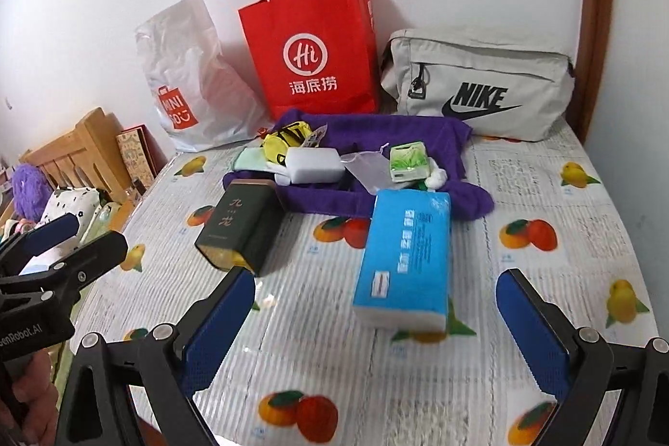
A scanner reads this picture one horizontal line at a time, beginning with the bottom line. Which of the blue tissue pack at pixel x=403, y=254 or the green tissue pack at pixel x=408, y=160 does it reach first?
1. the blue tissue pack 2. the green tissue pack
1
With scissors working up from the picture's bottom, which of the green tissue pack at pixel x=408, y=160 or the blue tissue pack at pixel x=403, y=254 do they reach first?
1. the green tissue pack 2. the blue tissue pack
2
